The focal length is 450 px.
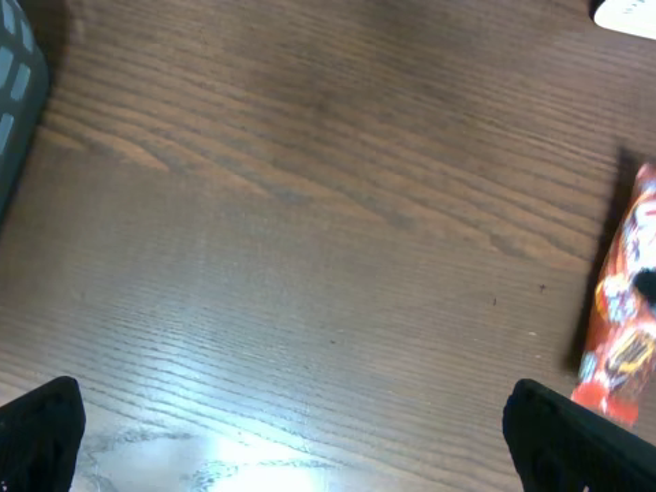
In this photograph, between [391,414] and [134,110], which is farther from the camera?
[391,414]

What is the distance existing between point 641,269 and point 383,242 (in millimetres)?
184

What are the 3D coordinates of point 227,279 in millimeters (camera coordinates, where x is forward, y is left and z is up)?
(318, 73, -24)

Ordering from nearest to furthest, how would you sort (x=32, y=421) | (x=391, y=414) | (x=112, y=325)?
(x=32, y=421)
(x=112, y=325)
(x=391, y=414)

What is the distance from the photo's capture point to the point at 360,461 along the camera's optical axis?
33.1cm

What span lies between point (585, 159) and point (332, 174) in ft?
0.633

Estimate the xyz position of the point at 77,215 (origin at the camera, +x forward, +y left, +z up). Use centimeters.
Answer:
(30.4, 18.0, 2.2)

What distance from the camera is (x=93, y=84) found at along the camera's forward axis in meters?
0.305

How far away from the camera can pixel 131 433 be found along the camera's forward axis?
12.21 inches

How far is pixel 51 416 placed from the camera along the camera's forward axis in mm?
84

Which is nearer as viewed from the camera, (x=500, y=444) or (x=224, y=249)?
(x=224, y=249)

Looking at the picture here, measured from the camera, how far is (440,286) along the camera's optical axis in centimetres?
33.8

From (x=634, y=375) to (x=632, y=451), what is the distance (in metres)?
0.339

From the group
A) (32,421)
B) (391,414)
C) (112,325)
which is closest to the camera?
(32,421)

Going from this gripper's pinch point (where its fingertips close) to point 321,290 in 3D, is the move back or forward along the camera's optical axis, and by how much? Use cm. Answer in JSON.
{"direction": "forward", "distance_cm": 23.2}

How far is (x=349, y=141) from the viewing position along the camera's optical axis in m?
0.328

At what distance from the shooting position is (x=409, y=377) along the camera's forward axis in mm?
335

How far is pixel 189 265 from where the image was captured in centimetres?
31.4

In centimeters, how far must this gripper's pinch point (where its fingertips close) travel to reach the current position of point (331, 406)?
24.9

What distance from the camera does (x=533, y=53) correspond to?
345mm

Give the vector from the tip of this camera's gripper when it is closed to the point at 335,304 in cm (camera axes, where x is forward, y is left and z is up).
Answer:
(23.3, -1.4, -0.9)

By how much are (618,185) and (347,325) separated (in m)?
0.232

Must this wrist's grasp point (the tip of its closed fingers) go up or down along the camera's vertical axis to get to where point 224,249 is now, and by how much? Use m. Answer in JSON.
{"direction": "up", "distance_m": 0.031}

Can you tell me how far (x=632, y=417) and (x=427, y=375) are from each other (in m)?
0.162

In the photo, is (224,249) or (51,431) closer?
(51,431)

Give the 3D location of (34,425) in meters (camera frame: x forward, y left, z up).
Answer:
(0.079, 0.055, -0.034)

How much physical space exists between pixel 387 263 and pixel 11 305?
0.899 ft
